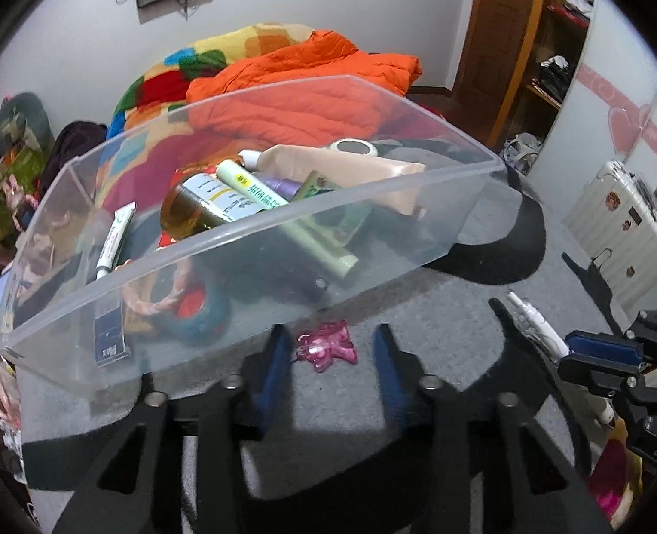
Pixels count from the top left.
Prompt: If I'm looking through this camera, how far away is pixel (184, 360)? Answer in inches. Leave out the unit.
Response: 4.5

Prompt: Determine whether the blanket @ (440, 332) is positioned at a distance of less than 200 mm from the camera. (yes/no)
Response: Yes.

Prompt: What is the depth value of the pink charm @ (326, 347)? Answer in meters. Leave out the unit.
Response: 0.120

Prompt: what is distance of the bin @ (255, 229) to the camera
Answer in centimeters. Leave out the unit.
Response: 7.1

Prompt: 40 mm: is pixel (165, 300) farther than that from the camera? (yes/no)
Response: Yes.

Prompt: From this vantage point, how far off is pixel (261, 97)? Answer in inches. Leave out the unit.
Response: 6.6

